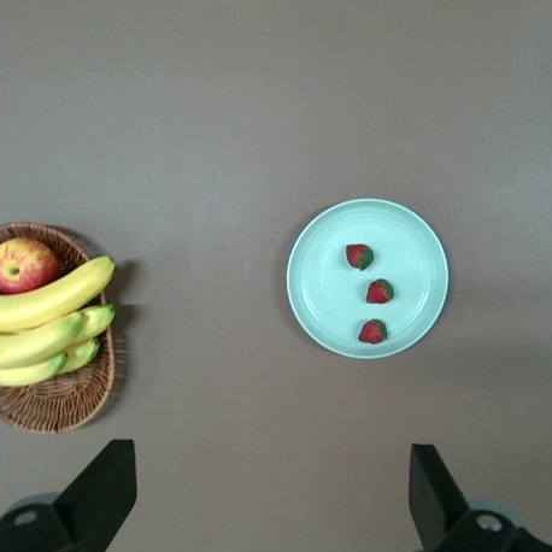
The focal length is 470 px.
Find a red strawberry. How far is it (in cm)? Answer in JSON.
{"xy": [380, 292], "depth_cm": 58.6}
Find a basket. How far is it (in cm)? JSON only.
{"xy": [53, 406], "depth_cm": 63.5}
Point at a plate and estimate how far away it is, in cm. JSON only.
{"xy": [327, 289], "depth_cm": 60.2}
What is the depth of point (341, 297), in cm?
60.2
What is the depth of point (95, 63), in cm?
58.9
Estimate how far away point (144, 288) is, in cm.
62.2
